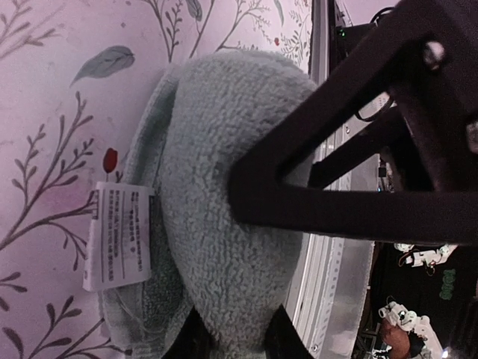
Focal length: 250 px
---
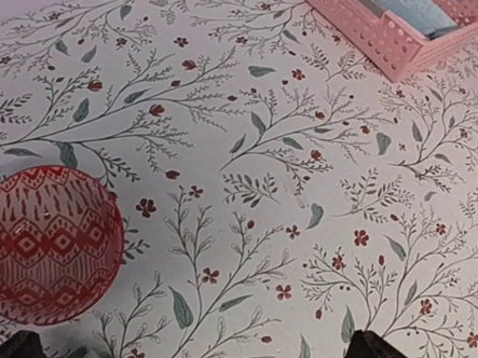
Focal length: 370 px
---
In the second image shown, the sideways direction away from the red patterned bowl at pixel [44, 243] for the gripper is right.
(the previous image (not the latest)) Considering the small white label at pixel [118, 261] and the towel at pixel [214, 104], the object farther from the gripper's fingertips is the towel.
